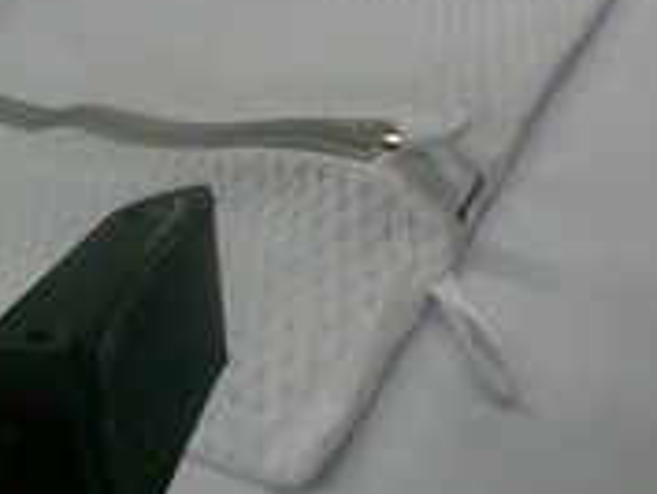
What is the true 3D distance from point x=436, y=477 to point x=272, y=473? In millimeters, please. 35
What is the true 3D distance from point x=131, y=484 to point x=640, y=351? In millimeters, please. 122
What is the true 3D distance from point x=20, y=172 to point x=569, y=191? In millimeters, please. 178
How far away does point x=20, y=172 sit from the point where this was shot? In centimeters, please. 28
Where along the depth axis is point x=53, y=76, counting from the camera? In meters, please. 0.32
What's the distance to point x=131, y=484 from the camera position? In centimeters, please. 8
